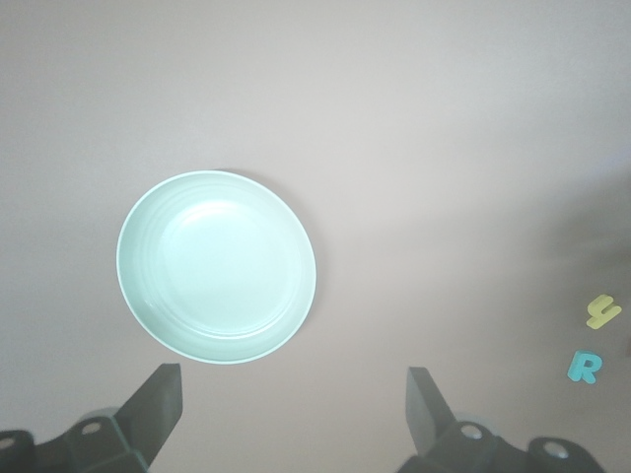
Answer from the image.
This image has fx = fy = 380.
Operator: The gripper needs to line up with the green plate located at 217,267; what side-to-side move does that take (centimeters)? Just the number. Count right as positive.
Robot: -9.5
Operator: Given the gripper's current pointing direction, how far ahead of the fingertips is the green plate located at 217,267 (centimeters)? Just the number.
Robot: 23.4
